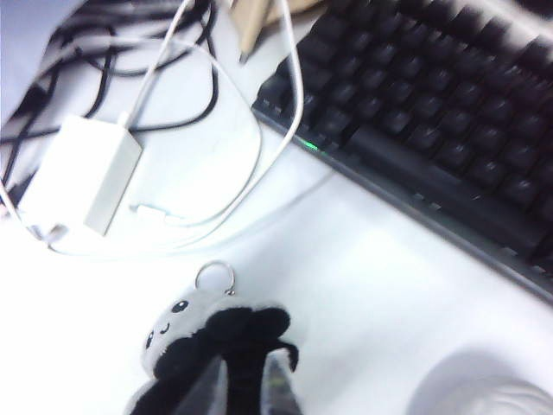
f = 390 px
(1) How should I move — left/right, up/down — so the gripper aims at the black keyboard at (427, 110)? Use a full sentence.
Solution: The alignment correction needed for the black keyboard at (427, 110) in the gripper's frame is 9.2 centimeters right and 0.8 centimeters up.
(2) Suppose you drive the end effector forward by 22 centimeters. Would you still come up short of the black keyboard at (427, 110)?
Solution: No.
